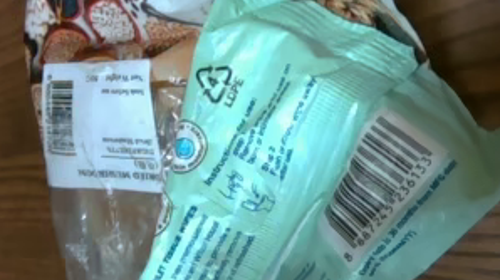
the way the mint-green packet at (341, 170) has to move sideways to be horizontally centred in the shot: left.
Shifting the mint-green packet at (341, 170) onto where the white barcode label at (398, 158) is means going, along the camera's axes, 10 millimetres right, 2 millimetres up and 8 millimetres back.
